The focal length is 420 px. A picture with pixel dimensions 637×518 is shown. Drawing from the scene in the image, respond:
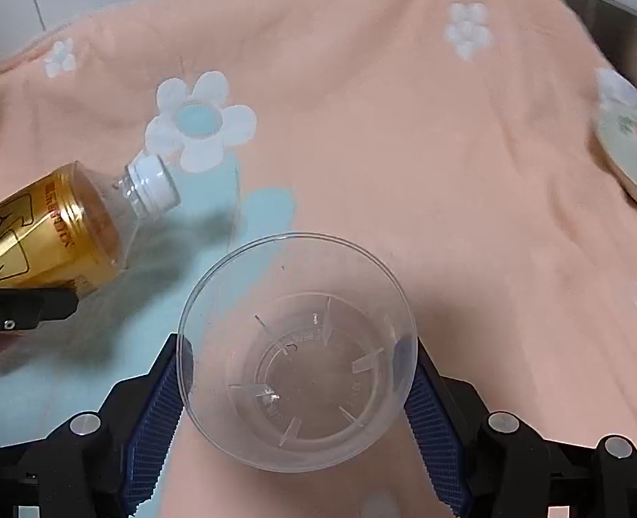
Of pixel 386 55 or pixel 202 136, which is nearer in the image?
pixel 386 55

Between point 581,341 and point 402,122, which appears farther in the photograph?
point 402,122

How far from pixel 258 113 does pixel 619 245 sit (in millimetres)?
314

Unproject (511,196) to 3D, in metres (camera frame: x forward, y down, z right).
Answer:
(0.286, -0.045, 0.143)

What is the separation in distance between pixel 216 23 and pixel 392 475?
352 mm

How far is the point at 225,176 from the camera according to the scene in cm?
33.3

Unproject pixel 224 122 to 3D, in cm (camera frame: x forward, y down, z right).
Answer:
(35.5, -12.2, -8.3)

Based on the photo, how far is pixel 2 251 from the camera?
0.475ft

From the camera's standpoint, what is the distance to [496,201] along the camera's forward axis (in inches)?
11.20

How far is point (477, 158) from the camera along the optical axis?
1.001 feet

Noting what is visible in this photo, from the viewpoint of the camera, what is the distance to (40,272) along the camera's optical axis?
0.149 meters

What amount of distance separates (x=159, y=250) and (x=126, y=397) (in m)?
0.214

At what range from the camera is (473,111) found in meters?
0.307

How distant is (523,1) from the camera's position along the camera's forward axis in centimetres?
27.6

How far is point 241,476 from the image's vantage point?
18.0 centimetres

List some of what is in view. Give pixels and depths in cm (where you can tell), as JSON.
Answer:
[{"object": "peach towel", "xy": [428, 196], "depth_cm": 29.6}, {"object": "clear plastic cup", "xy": [297, 353]}]

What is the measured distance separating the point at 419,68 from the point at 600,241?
7.67 inches

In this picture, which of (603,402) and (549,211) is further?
(549,211)
